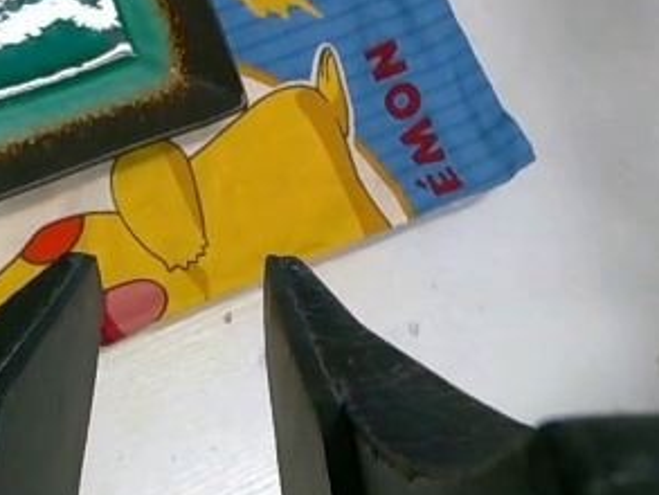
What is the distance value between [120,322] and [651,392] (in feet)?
1.116

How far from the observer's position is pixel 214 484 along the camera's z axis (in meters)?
0.426

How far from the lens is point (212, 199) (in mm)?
433

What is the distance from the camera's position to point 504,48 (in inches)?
21.32

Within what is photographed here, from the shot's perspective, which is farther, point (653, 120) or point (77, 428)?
point (653, 120)

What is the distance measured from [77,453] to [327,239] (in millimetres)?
332

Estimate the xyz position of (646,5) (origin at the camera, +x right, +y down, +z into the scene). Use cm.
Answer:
(21.0, -16.2, 60.7)

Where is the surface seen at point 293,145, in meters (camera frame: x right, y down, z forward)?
(-0.019, -0.053, 0.459)

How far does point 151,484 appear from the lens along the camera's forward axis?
0.411 metres

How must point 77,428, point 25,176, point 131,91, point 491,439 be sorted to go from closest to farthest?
point 491,439 → point 77,428 → point 25,176 → point 131,91

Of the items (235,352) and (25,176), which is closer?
(25,176)

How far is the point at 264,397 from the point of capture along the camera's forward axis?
443 millimetres

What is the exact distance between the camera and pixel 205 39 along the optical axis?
16.70 inches

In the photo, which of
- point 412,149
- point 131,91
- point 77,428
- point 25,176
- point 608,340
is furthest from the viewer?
point 608,340

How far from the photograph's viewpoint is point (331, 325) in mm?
110

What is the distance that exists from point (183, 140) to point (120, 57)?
0.170 ft

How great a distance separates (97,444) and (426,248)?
20.7 cm

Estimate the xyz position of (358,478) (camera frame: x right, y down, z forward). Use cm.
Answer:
(0.2, 1.6, 6.2)

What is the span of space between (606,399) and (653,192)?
13.8 cm

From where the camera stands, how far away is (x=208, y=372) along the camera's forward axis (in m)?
0.430

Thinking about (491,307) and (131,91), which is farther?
(491,307)

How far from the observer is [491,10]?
539 millimetres

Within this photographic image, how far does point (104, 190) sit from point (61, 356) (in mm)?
306
